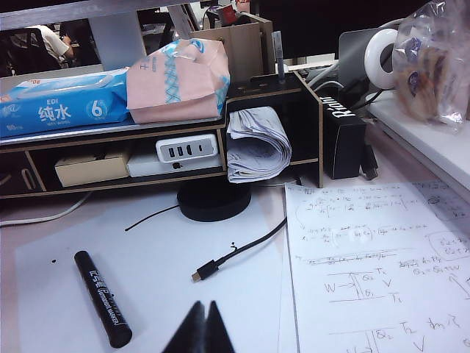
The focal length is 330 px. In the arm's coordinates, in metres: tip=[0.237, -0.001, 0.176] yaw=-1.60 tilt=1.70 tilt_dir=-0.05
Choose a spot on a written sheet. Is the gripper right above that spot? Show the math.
Written sheet: pixel (375, 258)
Spot straight below the gripper: below the image
Offset right in the image ≈ 0.119 m
Offset up in the image ≈ 0.197 m
Image right, in the arm's axes = (cos(yaw), sin(yaw)) = (cos(-1.60), sin(-1.60)) = (-0.029, -1.000)
Image up, in the arm's axes = (-sin(yaw), cos(yaw)) = (1.000, -0.029)
Move = offset right · image right + offset up · image up = 0.119 · (-0.029, -1.000) + 0.197 · (1.000, -0.029) = (0.194, -0.125) m
Goal = tip + move = (0.237, -0.001) + (0.194, -0.125) = (0.431, -0.126) m
Length of the move = √(0.194² + (-0.125)²) = 0.231 m
Lined up (within 0.02 m)? 0.231 ≥ 0.02, so no
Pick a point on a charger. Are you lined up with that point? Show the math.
Charger: pixel (188, 148)
Spot straight below the gripper: below the image
Offset right in the image ≈ -0.072 m
Offset up in the image ≈ 0.332 m
Image right, in the arm's axes = (cos(yaw), sin(yaw)) = (cos(-1.60), sin(-1.60)) = (-0.029, -1.000)
Image up, in the arm's axes = (-sin(yaw), cos(yaw)) = (1.000, -0.029)
Move = offset right · image right + offset up · image up = -0.072 · (-0.029, -1.000) + 0.332 · (1.000, -0.029) = (0.334, 0.062) m
Goal = tip + move = (0.237, -0.001) + (0.334, 0.062) = (0.571, 0.061) m
Length of the move = √(0.334² + 0.062²) = 0.340 m
Lined up (within 0.02 m)? 0.340 ≥ 0.02, so no
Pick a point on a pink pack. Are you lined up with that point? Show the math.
Pink pack: pixel (176, 81)
Spot straight below the gripper: below the image
Offset right in the image ≈ -0.070 m
Offset up in the image ≈ 0.335 m
Image right, in the arm's axes = (cos(yaw), sin(yaw)) = (cos(-1.60), sin(-1.60)) = (-0.029, -1.000)
Image up, in the arm's axes = (-sin(yaw), cos(yaw)) = (1.000, -0.029)
Move = offset right · image right + offset up · image up = -0.070 · (-0.029, -1.000) + 0.335 · (1.000, -0.029) = (0.337, 0.060) m
Goal = tip + move = (0.237, -0.001) + (0.337, 0.060) = (0.574, 0.059) m
Length of the move = √(0.337² + 0.060²) = 0.342 m
Lined up (within 0.02 m)? 0.342 ≥ 0.02, so no
